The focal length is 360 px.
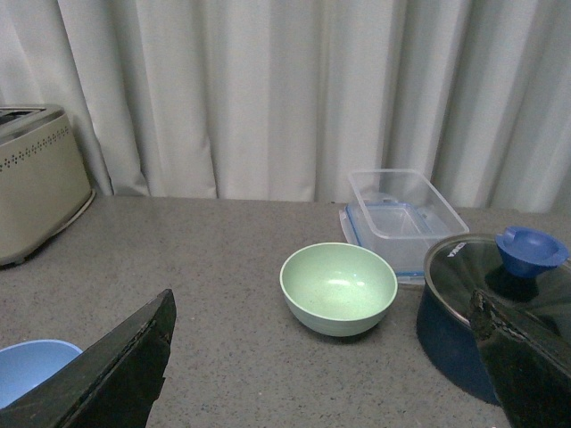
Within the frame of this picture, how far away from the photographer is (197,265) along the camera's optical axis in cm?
53.2

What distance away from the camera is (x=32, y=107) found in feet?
1.996

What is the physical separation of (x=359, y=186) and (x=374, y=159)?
2.21 inches

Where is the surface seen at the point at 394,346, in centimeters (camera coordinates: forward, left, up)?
(39.8, -12.2, -14.4)

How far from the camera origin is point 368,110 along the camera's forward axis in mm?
602

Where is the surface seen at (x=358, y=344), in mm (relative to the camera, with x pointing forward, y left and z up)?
(401, -82, -143)

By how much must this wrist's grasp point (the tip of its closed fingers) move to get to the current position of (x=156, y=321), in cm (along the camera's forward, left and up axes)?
(-1.4, 3.9, -0.3)

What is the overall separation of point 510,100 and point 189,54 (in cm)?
52.8

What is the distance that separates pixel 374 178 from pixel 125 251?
1.469 ft

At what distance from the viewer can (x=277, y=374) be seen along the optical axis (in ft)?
1.209

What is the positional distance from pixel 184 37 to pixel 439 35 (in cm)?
39.6

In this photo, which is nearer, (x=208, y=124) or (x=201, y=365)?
(x=201, y=365)

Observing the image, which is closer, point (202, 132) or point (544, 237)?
point (544, 237)

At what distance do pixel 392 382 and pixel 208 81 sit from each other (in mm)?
530

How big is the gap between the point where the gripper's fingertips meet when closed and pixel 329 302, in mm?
366

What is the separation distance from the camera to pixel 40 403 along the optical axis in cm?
6.1

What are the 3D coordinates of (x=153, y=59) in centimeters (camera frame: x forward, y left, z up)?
(56.5, 21.3, 25.5)

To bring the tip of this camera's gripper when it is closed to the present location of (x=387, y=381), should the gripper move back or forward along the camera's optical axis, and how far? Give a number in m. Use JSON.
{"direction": "forward", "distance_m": 0.260}

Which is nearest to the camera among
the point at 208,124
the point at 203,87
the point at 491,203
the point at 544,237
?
the point at 544,237

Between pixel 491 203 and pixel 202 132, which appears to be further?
pixel 491 203

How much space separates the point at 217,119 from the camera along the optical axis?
635mm

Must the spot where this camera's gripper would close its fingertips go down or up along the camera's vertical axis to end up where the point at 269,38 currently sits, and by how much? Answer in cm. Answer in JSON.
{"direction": "up", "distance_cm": 29.9}

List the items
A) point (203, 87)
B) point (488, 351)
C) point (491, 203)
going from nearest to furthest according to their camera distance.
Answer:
point (488, 351)
point (203, 87)
point (491, 203)

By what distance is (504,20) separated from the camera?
527mm

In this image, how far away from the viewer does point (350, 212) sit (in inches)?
23.39

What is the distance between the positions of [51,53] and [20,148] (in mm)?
180

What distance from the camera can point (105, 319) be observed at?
44.1 centimetres
